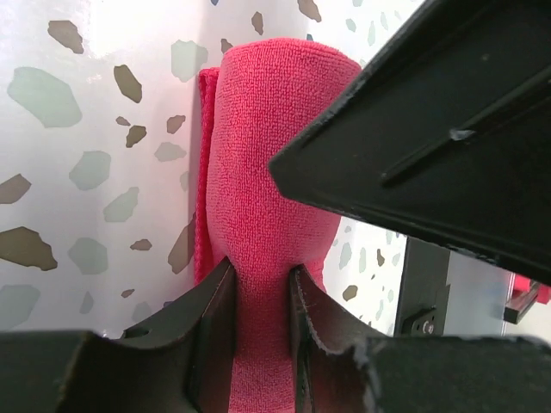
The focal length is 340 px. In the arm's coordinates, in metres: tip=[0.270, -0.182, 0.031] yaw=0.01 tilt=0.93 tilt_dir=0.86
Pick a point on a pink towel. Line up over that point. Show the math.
Pink towel: at (270, 86)
Where the gripper would land: (227, 250)
Error right in the picture ≈ -0.013 m (measured parallel to the ground, though from here the point appears right of the landing spot)
Error up in the picture ≈ 0.070 m
Picture right, in the arm's axes = (cos(yaw), sin(yaw)) = (cos(0.01), sin(0.01)) = (1.000, 0.010)
Picture up, in the arm's axes = (-sin(yaw), cos(yaw)) = (-0.010, 1.000)
Move = error right × picture right + error up × picture up = -0.013 × (1.000, 0.010) + 0.070 × (-0.010, 1.000) = (-0.014, 0.070) m
New position = tip + move = (0.270, -0.182) + (-0.014, 0.070) = (0.256, -0.112) m
Length of the move = √((-0.014)² + 0.070²) = 0.071 m
Already lined up (within 0.02 m)? 0.071 ≥ 0.02, so no
